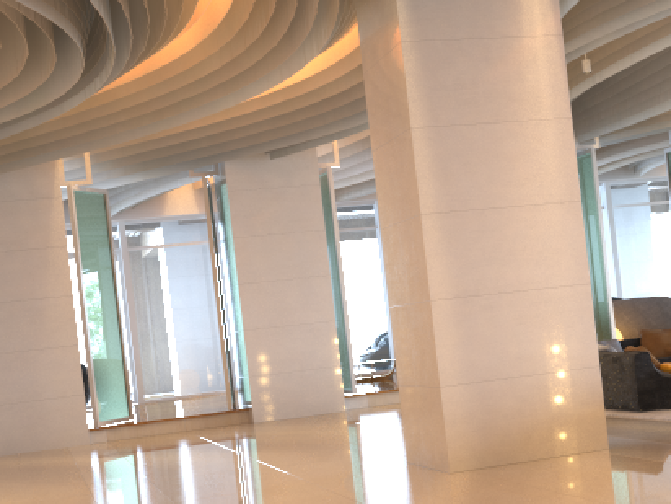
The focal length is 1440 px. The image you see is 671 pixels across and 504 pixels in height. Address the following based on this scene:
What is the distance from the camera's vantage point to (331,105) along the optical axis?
1709 centimetres

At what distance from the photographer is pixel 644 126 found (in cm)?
2083

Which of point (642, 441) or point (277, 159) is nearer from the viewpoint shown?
point (642, 441)

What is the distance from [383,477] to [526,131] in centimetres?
277

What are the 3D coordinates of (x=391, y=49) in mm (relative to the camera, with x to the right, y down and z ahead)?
(421, -1489, 10812)

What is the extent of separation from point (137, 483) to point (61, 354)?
708 centimetres

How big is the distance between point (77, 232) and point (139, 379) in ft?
24.6

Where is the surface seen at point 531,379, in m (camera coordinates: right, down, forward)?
(1.43, 0.93, 10.53)

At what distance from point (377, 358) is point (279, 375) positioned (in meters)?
8.29

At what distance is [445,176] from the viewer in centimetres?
1052

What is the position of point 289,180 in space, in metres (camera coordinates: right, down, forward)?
(-0.60, -0.97, 20.08)

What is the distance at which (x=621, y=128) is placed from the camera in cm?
2012

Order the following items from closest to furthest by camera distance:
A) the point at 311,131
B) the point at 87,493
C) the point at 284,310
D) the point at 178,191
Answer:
the point at 87,493 → the point at 311,131 → the point at 284,310 → the point at 178,191

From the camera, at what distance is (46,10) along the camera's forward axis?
10.6m

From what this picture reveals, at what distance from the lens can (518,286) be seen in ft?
34.7

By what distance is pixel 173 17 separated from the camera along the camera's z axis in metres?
12.9

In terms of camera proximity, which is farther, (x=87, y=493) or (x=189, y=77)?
(x=189, y=77)

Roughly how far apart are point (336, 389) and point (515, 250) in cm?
968

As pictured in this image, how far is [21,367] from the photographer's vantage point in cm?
1951

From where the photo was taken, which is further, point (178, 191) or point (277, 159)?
point (178, 191)

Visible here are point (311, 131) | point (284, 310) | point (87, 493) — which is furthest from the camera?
point (284, 310)

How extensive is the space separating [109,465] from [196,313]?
1211 centimetres

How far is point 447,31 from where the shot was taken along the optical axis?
34.8ft
